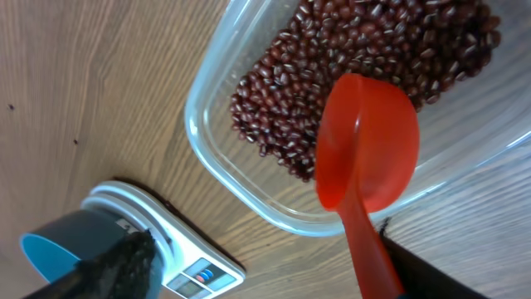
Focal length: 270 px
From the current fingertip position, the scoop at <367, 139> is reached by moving 40 millimeters right, 31 millimeters up and 24 millimeters forward.
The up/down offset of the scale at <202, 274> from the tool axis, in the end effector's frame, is 226 millimeters down.
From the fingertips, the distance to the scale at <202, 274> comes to 299 millimeters.
